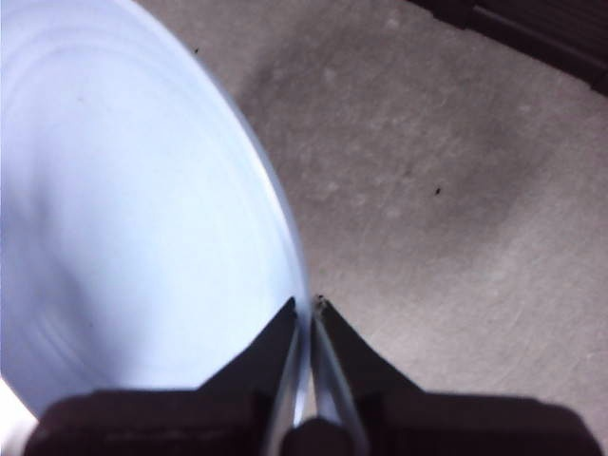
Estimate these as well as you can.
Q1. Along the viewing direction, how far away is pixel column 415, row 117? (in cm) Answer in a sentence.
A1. Seen from the camera, pixel column 415, row 117 lies at a depth of 30.4 cm.

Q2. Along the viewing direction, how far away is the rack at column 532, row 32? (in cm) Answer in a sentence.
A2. Seen from the camera, the rack at column 532, row 32 lies at a depth of 26.5 cm.

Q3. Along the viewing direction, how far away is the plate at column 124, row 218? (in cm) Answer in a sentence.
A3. Seen from the camera, the plate at column 124, row 218 lies at a depth of 16.2 cm.

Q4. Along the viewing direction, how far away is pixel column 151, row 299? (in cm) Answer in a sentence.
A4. Seen from the camera, pixel column 151, row 299 lies at a depth of 16.8 cm.

